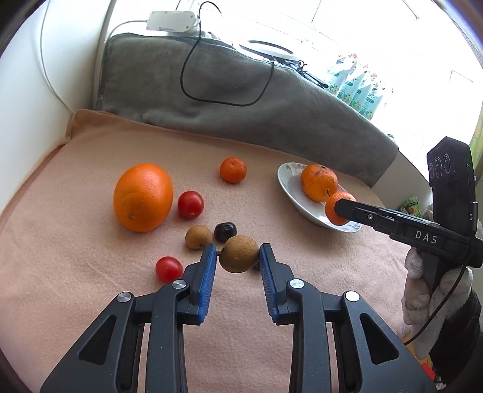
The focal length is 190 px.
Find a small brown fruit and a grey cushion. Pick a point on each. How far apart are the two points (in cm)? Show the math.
Small brown fruit: at (238, 255), depth ≈ 11.6 cm
Grey cushion: at (297, 119), depth ≈ 34.2 cm
Difference across the image ≈ 23.6 cm
Depth difference = 34.2 − 11.6 = 22.6 cm
Distance = √(difference across the image² + depth difference²) = √(23.6² + 22.6²) = 32.7 cm
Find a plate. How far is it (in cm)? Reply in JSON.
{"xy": [289, 172], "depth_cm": 32.8}
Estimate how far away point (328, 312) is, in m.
0.063
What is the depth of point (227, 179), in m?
0.276
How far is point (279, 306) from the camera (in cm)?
6.9
